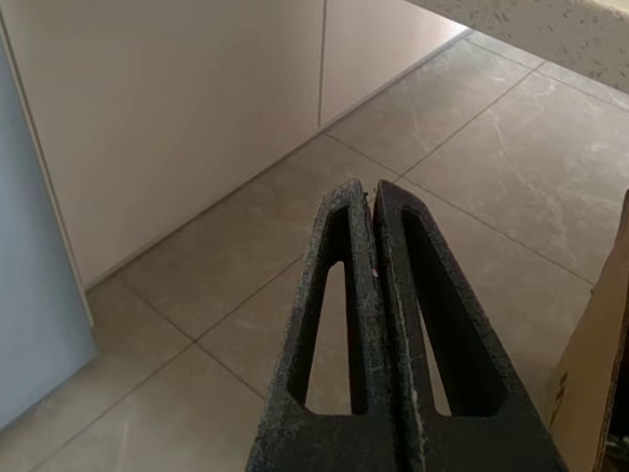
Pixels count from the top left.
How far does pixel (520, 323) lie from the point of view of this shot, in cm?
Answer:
About 126.6 centimetres.
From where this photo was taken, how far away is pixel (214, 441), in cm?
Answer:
I'd estimate 108.4 centimetres.
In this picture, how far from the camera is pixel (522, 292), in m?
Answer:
Around 1.320 metres.
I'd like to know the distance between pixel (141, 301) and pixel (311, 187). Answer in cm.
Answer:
That's roughly 43.7 centimetres.
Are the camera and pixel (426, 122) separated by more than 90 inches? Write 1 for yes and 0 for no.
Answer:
0
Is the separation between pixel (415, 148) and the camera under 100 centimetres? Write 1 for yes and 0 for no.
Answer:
0
